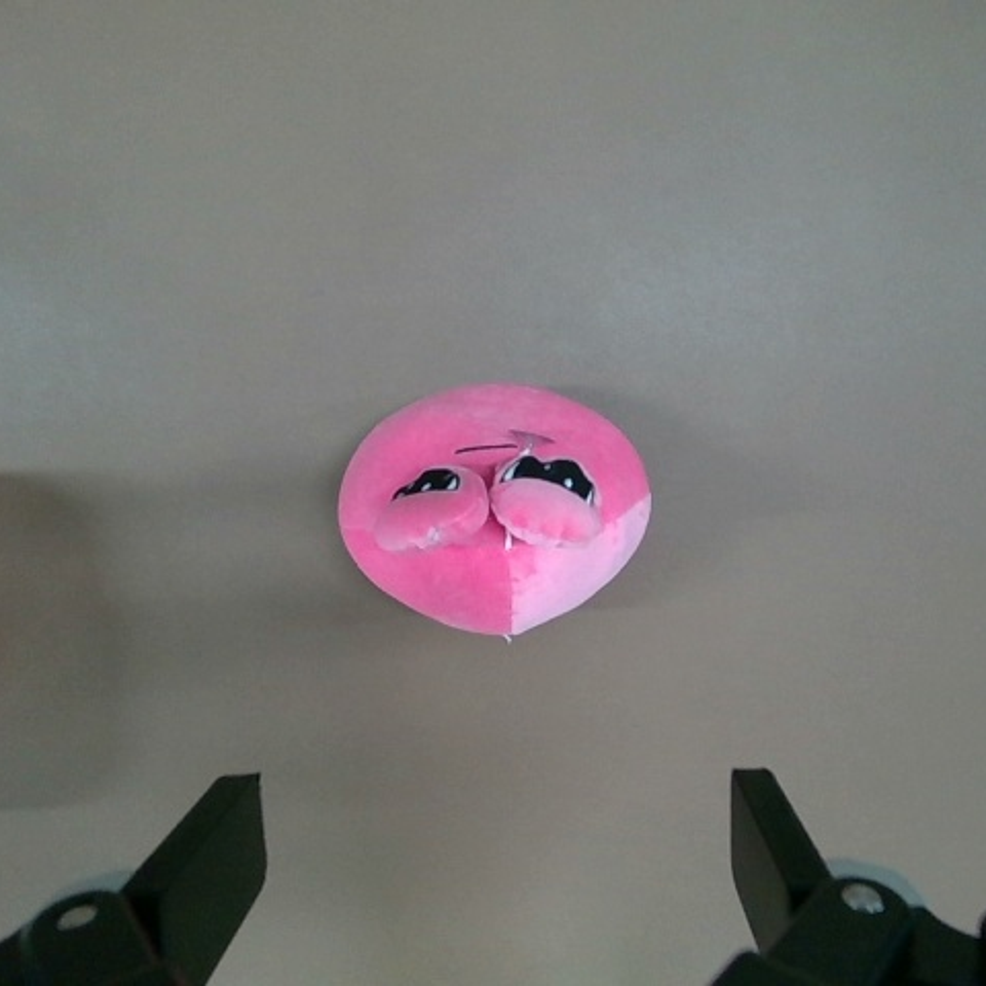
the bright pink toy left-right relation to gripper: left
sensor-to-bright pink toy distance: 394 millimeters
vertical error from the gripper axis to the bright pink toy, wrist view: 30 millimeters up
